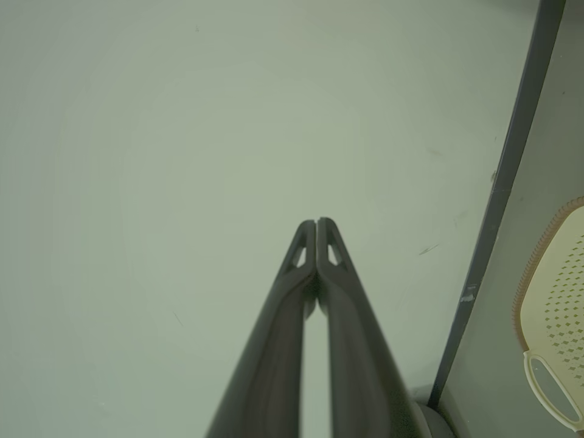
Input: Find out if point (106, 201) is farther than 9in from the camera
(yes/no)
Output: Yes
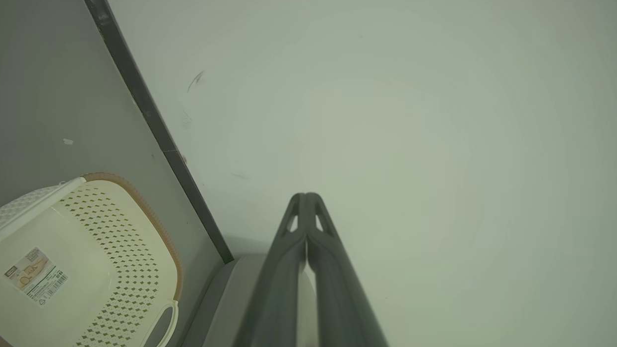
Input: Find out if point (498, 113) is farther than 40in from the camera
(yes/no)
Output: No
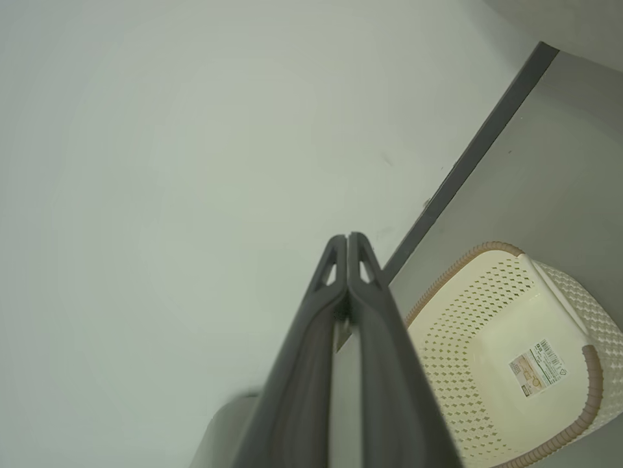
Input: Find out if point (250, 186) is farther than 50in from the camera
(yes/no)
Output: No
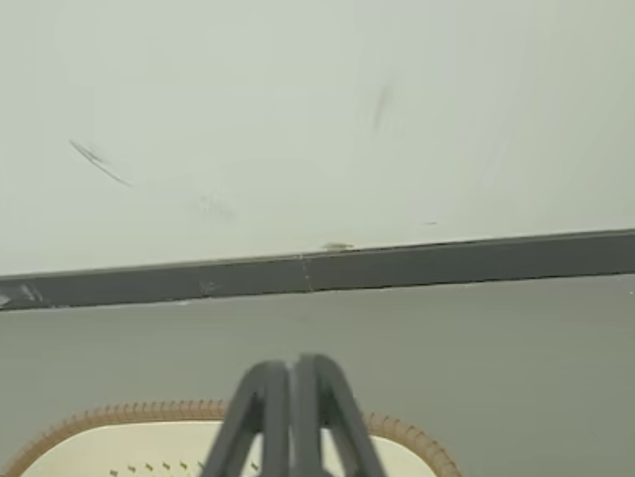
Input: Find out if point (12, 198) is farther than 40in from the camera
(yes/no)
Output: No
